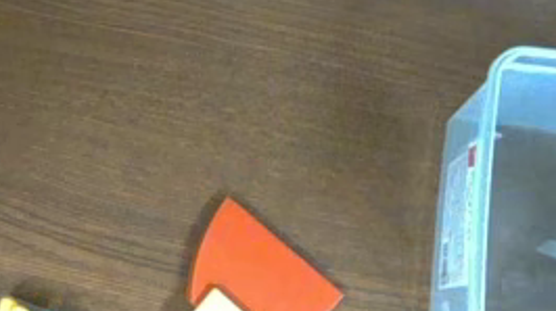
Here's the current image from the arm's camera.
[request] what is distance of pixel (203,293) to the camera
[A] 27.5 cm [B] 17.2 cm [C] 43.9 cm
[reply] C
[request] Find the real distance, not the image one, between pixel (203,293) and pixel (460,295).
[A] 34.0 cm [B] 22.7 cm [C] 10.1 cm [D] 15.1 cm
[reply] D
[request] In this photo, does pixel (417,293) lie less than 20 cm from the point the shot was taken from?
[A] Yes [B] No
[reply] B
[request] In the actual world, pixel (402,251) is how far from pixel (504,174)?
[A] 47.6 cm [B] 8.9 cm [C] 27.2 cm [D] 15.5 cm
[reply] B
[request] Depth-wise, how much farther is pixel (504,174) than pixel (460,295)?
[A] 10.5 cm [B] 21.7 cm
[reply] A
